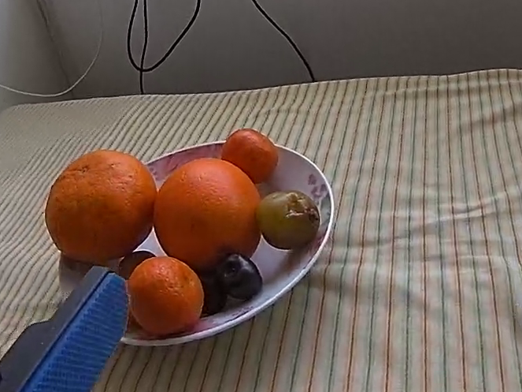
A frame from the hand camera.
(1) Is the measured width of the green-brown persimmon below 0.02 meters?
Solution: No
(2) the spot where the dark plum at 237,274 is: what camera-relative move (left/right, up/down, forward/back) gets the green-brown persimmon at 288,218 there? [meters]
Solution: left by 0.025; down by 0.026; back by 0.016
